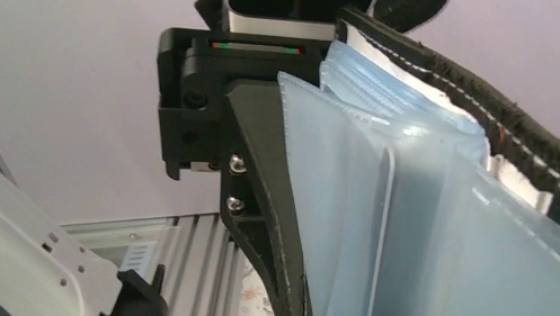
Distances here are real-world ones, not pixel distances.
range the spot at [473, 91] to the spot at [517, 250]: 2.6cm
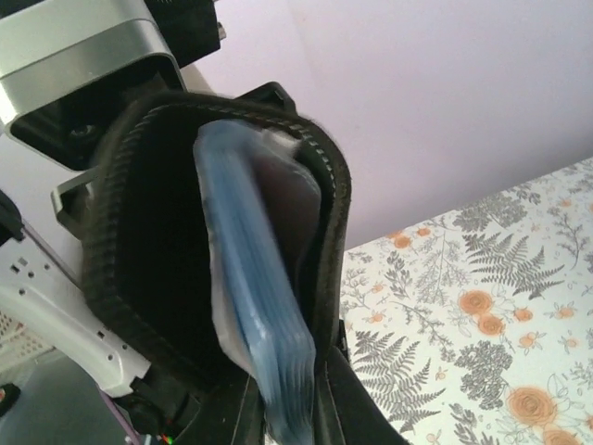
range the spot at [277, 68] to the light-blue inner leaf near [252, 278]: 56.2cm
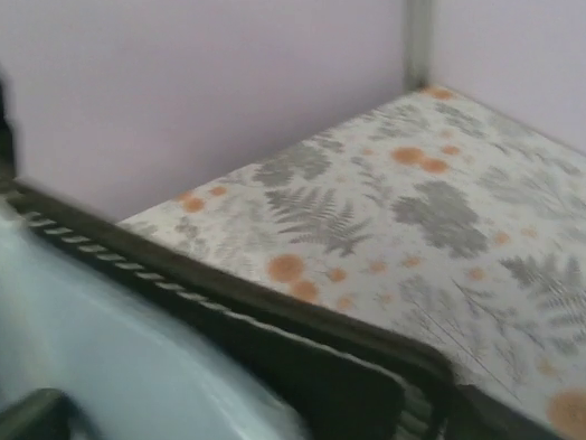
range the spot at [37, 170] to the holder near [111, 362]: 58.7cm
